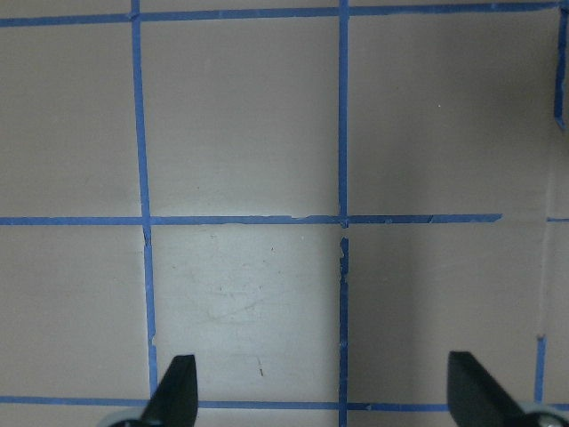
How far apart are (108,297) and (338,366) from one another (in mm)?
298

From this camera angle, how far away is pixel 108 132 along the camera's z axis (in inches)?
19.09

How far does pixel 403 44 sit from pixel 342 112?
9.7cm

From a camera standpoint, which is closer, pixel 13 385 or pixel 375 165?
pixel 375 165

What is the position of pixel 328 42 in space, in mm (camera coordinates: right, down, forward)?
(40, -188, 460)

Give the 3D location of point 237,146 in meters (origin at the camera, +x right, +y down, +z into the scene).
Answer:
(-0.063, -0.076, 0.482)

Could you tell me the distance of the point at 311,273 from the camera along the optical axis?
0.50 metres

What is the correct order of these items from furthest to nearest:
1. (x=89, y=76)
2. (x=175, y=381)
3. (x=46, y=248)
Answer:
(x=46, y=248)
(x=89, y=76)
(x=175, y=381)

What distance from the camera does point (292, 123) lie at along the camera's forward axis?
0.48 meters

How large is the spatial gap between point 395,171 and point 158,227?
287 mm

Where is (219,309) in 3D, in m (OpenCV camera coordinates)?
(-0.090, 0.119, 0.511)

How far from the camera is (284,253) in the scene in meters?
0.50

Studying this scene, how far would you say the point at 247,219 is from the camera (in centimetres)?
49.4

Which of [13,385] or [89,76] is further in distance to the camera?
[13,385]

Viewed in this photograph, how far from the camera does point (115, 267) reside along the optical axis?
20.04 inches

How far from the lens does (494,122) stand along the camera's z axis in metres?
0.47

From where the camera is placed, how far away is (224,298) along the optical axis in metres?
0.51

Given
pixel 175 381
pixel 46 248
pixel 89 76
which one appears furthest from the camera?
pixel 46 248

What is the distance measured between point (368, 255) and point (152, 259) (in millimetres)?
261

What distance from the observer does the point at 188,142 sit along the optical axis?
484 millimetres

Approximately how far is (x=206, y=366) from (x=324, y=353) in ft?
0.49

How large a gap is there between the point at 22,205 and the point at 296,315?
14.09 inches

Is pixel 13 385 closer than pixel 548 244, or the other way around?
pixel 548 244
